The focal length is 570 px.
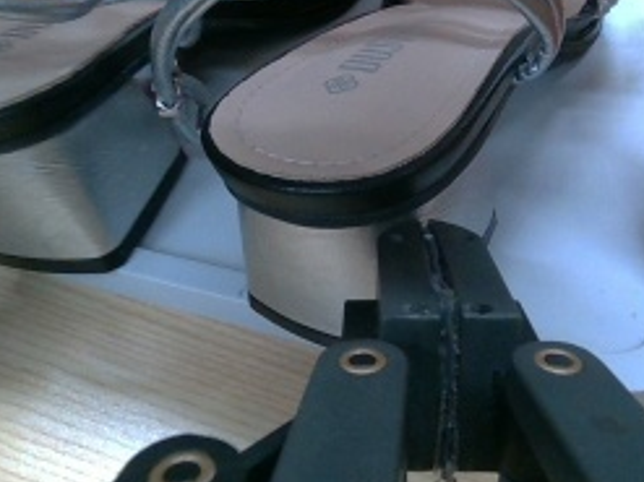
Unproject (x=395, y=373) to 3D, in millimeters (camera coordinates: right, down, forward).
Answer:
(9, 15, 66)

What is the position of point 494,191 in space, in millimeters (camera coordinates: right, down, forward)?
(50, -14, 159)

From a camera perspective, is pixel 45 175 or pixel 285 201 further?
pixel 45 175

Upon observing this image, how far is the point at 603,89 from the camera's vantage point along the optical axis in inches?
7.07

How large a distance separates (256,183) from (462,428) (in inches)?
1.83

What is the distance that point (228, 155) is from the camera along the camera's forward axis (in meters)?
0.092

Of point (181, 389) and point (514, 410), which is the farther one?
point (181, 389)

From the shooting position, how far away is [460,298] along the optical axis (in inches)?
2.99

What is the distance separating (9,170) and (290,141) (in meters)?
0.079

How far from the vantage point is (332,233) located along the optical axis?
3.70 inches

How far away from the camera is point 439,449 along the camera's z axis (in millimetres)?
74

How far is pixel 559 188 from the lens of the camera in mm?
156

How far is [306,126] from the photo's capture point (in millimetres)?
96

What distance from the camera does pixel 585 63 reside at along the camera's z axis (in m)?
0.191

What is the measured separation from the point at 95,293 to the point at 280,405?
0.226ft

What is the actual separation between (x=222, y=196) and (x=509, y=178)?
8.6cm

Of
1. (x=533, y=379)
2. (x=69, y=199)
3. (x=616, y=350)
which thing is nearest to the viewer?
(x=533, y=379)

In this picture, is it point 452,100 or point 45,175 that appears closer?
point 452,100

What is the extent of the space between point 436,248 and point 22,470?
0.113 metres

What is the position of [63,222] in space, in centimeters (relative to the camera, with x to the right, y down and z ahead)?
(-6.4, -0.5, 14.9)

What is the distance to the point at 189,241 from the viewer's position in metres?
0.168

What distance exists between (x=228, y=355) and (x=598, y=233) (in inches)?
4.01

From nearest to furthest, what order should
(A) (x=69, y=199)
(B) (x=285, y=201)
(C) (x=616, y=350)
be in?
1. (B) (x=285, y=201)
2. (C) (x=616, y=350)
3. (A) (x=69, y=199)
